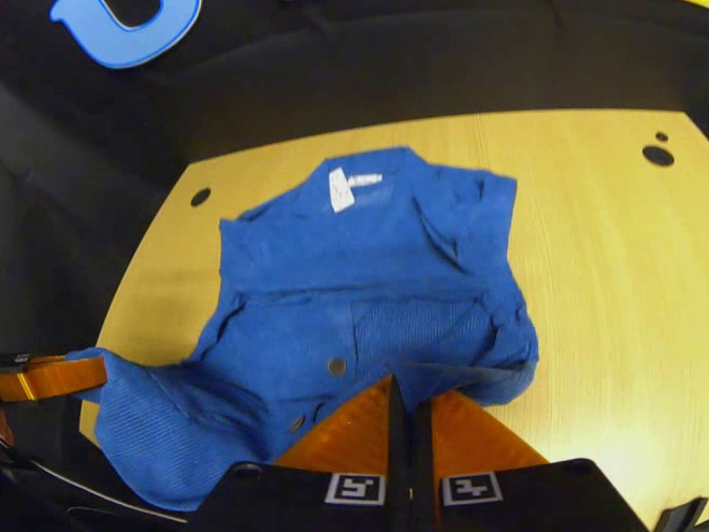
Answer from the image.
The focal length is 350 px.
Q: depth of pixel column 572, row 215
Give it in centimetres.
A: That's 36.1 centimetres.
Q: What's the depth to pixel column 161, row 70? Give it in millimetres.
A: The camera is 472 millimetres from pixel column 161, row 70.
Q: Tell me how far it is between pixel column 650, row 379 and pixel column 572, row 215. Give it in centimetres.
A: Roughly 24.5 centimetres.
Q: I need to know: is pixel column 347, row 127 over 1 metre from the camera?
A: No.
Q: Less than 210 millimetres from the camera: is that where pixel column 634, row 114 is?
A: No.
